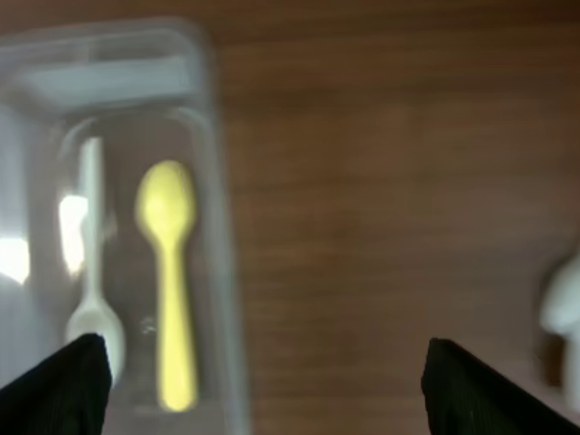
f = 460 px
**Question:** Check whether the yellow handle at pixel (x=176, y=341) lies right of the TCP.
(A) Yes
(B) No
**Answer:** (B) No

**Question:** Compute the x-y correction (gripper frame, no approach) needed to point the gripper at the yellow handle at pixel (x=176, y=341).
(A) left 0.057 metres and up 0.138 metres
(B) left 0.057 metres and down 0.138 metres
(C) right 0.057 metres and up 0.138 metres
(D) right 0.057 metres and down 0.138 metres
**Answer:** (B) left 0.057 metres and down 0.138 metres

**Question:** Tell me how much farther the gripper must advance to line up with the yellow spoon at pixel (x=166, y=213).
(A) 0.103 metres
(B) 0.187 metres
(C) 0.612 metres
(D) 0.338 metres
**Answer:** (B) 0.187 metres

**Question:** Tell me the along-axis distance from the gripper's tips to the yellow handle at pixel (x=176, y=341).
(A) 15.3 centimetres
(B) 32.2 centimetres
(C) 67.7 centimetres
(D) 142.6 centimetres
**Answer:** (A) 15.3 centimetres

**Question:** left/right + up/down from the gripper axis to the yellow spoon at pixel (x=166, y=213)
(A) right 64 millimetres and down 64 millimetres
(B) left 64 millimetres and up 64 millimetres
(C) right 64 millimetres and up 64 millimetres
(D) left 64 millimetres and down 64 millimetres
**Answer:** (D) left 64 millimetres and down 64 millimetres

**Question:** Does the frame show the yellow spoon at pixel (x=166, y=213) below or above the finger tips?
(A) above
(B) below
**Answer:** (A) above

